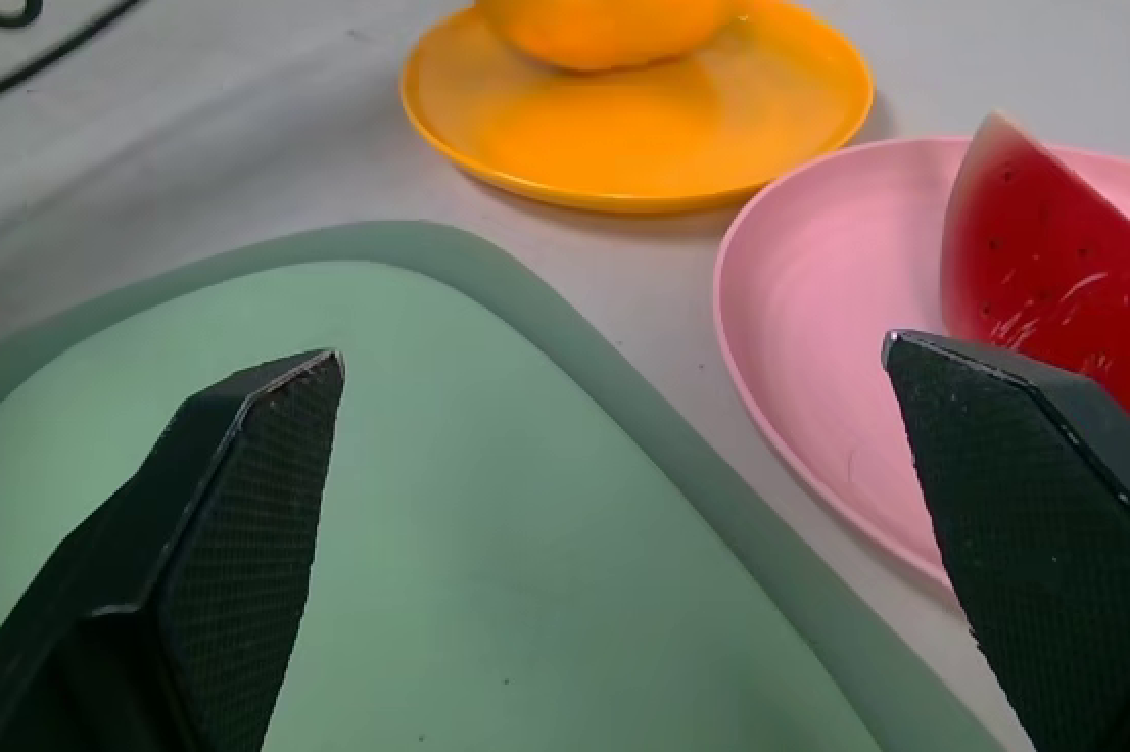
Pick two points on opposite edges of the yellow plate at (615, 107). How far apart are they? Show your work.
True size ≈ 18.8 cm
Edge pixels: (411, 120), (872, 92)
Size in pixels = √((872 − 411)² + (120 − 92)²) = 462 px
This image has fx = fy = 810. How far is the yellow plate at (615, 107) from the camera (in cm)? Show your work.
Distance from the camera = focal length × true size ÷ size in pixels = 810 × 18.8 ÷ 462 = 33.0 cm
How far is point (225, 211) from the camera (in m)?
0.311
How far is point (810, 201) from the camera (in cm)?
28.0
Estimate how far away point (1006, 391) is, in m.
0.078
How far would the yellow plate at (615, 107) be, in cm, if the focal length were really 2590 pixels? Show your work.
Distance from the camera = focal length × true size ÷ size in pixels = 2590 × 18.8 ÷ 462 = 105.4 cm
